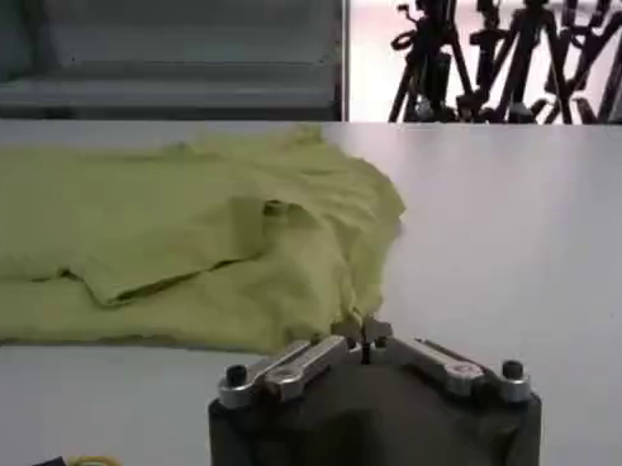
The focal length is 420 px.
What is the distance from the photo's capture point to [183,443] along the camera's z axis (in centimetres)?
18.0

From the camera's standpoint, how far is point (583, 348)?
0.212 meters

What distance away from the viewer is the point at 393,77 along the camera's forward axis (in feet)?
4.434

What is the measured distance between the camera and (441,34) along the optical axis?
1.004 metres

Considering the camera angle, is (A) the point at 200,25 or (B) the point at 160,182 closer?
(B) the point at 160,182

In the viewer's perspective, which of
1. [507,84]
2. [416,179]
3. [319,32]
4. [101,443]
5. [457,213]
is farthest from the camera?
[319,32]

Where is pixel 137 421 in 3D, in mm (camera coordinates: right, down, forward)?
(-77, 84, 192)

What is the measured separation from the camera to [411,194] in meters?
0.381

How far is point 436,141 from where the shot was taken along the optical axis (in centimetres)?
50.3

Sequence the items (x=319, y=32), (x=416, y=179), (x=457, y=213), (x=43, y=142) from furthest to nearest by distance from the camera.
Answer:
(x=319, y=32)
(x=43, y=142)
(x=416, y=179)
(x=457, y=213)

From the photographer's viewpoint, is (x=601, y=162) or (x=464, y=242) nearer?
(x=464, y=242)

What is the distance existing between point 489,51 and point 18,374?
116.7cm

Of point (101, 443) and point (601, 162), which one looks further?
point (601, 162)

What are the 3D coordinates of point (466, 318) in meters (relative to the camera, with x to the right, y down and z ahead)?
(0.091, 0.050, 0.237)

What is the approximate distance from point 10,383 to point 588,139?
0.602 metres

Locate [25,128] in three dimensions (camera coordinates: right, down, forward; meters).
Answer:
(-0.380, -0.140, 0.599)

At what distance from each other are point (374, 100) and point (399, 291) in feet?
4.076

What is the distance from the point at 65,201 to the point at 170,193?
0.085 m

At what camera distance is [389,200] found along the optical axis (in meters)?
0.359

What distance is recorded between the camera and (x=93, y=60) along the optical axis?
1404 millimetres

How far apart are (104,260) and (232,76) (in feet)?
3.339

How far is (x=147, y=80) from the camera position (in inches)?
46.68

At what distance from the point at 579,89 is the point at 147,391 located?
4.799 ft
